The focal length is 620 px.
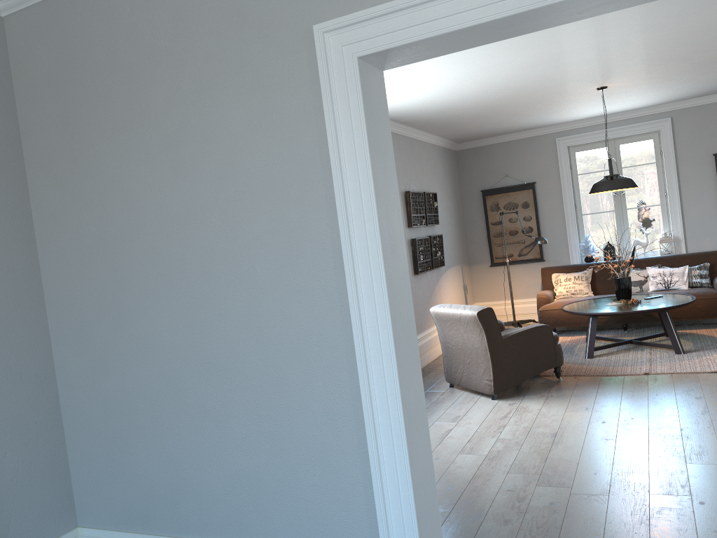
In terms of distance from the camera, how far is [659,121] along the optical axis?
8075 millimetres

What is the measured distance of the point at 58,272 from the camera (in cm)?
273

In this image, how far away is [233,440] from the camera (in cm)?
240

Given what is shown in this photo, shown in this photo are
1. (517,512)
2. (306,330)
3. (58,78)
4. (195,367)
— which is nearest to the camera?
(306,330)

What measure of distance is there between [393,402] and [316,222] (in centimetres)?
67

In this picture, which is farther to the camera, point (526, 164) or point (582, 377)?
point (526, 164)

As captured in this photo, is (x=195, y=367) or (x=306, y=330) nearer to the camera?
(x=306, y=330)

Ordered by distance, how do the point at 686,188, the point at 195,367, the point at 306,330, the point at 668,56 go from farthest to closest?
the point at 686,188 > the point at 668,56 > the point at 195,367 > the point at 306,330

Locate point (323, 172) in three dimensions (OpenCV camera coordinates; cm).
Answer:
(-12, -32, 214)

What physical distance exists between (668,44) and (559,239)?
400cm

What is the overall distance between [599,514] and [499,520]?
48cm

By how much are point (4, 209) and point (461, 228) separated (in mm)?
7097

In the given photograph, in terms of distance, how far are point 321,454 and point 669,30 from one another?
4.20 metres

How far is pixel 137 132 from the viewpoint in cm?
248

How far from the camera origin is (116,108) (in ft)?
8.24

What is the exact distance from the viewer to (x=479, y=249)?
9.25m

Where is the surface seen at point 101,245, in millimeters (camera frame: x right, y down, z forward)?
(-1081, -82, 2610)

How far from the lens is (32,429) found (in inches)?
105

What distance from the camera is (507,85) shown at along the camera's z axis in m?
5.74

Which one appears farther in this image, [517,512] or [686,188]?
[686,188]

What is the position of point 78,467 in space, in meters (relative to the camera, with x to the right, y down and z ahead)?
(-1.25, 0.91, 2.78)

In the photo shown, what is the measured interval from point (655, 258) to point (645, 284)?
0.43 m

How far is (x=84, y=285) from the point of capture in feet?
8.77
